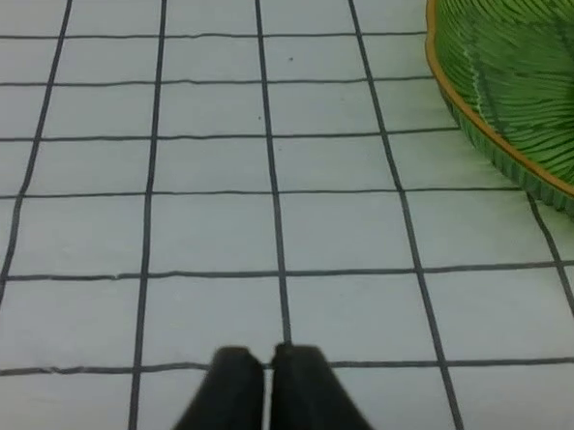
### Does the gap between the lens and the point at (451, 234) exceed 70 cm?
No.

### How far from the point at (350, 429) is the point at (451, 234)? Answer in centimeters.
About 23.3 cm, straight-line.

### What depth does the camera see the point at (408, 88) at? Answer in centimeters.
Roughly 38.4 cm from the viewpoint.

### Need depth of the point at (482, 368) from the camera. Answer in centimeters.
Maybe 27.6 cm.

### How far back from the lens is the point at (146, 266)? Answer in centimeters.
Depth: 30.0 cm.

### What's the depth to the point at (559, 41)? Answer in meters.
Maybe 0.410 m.

